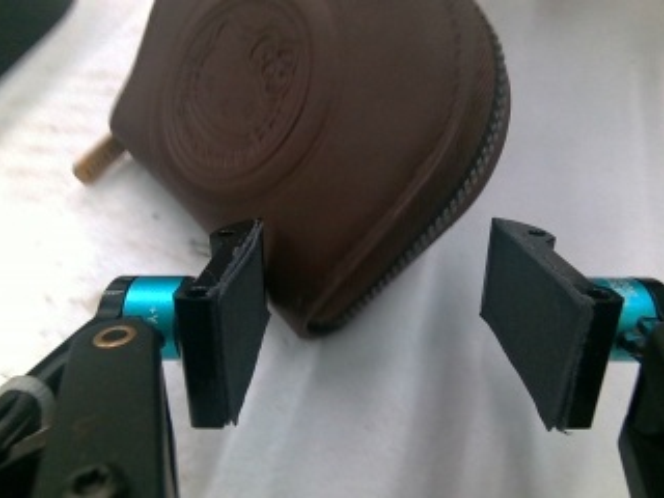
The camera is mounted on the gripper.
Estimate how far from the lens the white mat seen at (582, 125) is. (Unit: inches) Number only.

6.4

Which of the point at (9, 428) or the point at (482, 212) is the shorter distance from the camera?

point at (9, 428)

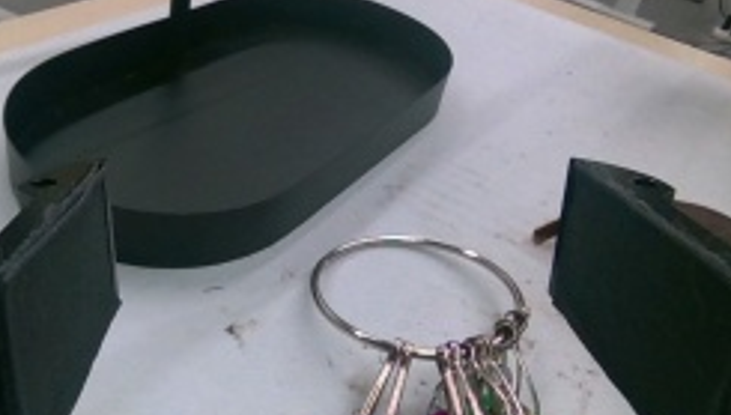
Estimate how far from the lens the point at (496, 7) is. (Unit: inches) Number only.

23.8

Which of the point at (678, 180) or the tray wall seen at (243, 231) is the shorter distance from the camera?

tray wall seen at (243, 231)

